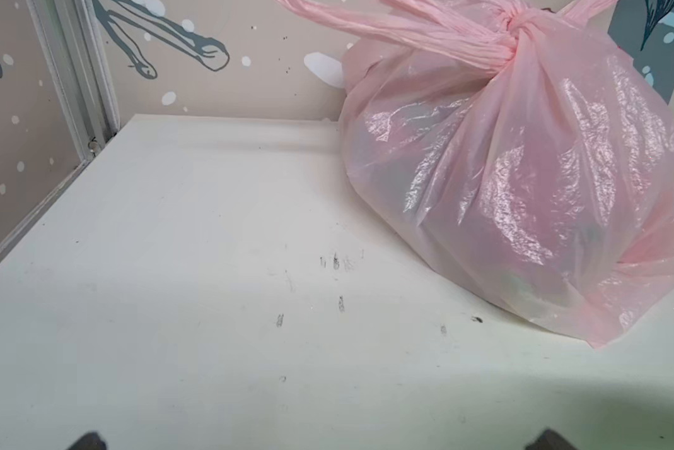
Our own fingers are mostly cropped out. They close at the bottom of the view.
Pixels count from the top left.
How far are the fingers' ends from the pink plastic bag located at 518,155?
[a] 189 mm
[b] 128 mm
[a] 189 mm
